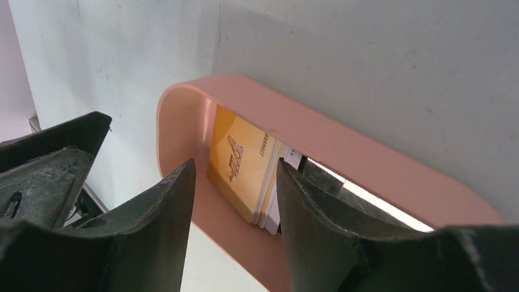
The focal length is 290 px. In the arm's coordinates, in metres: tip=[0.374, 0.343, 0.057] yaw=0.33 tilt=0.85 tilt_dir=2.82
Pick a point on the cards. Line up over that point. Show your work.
Cards: at (243, 167)
Where the gripper would land: (264, 149)
Gap right in the picture ≈ -0.017 m
Gap up in the picture ≈ -0.019 m
Picture right, in the arm's axes = (cos(yaw), sin(yaw)) = (cos(0.33), sin(0.33)) = (0.946, 0.324)
Picture up, in the arm's axes = (-sin(yaw), cos(yaw)) = (-0.324, 0.946)
Move = gap right * picture right + gap up * picture up = -0.017 * (0.946, 0.324) + (-0.019) * (-0.324, 0.946) = (-0.010, -0.023) m
Target = tip + move = (0.374, 0.343) + (-0.010, -0.023) = (0.364, 0.320) m
Distance to move = sqrt((-0.010)^2 + (-0.023)^2) = 0.025 m
Lined up before moving (within 0.02 m)? 0.025 >= 0.02, so no
